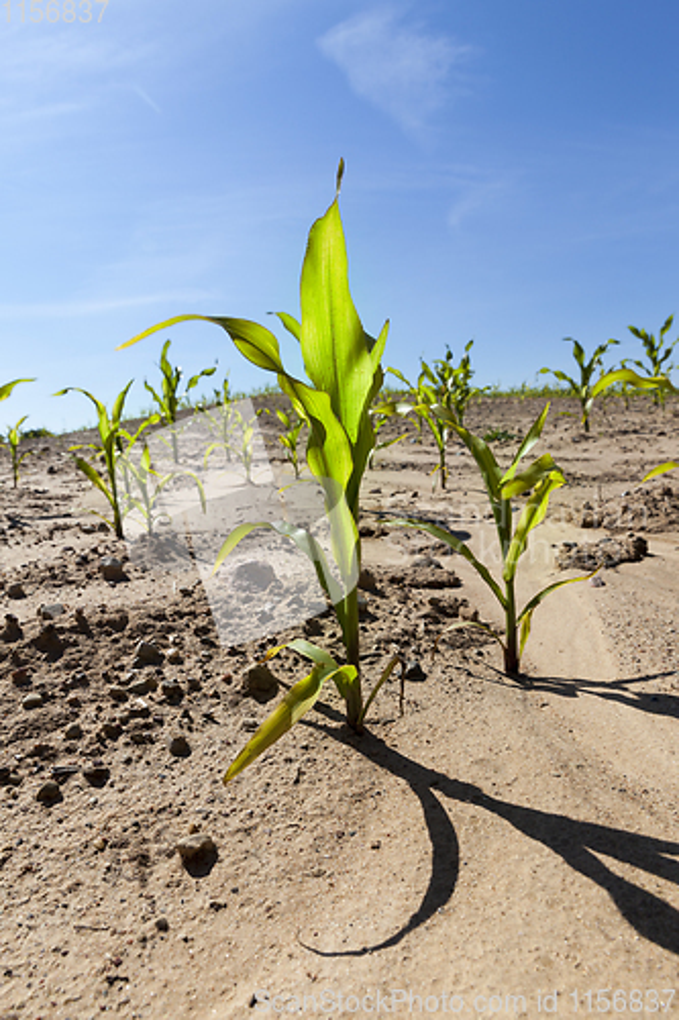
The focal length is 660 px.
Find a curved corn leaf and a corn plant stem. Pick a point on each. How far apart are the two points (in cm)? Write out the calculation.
Curved corn leaf: pixel (288, 712), depth ≈ 27.6 cm
Corn plant stem: pixel (353, 659), depth ≈ 37.0 cm
Gap across the image ≈ 2.9 cm
Depth gap = 37.0 − 27.6 = 9.4 cm
Total distance = √(gap across the image² + depth gap²) = √(2.9² + 9.4²) = 9.8 cm
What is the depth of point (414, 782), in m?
0.352
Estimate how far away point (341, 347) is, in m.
0.340
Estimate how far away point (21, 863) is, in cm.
31.2
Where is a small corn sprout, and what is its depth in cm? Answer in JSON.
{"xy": [325, 455], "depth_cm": 33.5}
